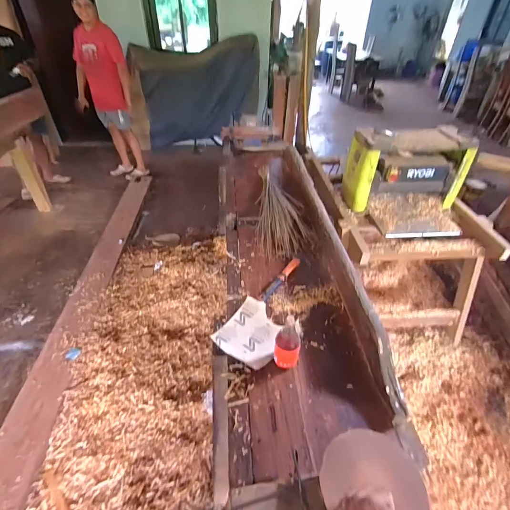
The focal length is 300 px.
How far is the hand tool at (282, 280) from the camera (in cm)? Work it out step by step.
Edge pixels: (299, 259), (261, 300)
True size across the view ≈ 21.1 cm
Apparent size = √((299 - 261)² + (300 - 259)²) = 56 px
Distance = focal length · true size / apparent size = 300 · 21.1 / 56 = 113.0 cm
